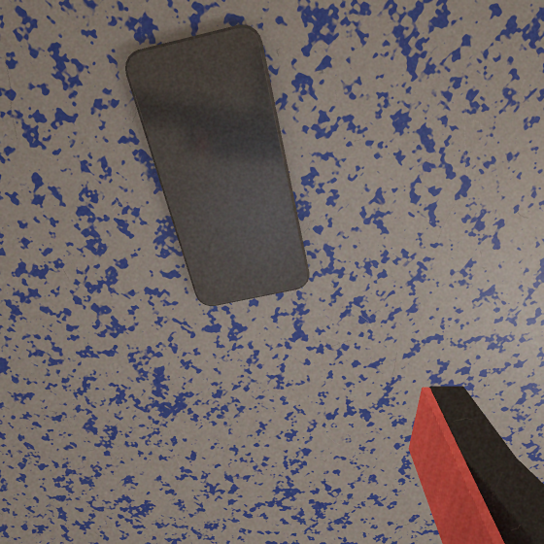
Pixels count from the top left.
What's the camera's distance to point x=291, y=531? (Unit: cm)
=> 39.1 centimeters
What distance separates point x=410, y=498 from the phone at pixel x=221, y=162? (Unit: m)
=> 0.304 meters
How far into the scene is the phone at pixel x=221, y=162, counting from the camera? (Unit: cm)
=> 26.3 centimeters
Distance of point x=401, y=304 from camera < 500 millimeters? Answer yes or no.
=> yes
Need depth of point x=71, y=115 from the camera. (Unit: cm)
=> 26.0 centimeters
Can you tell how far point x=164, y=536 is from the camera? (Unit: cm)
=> 39.3 centimeters
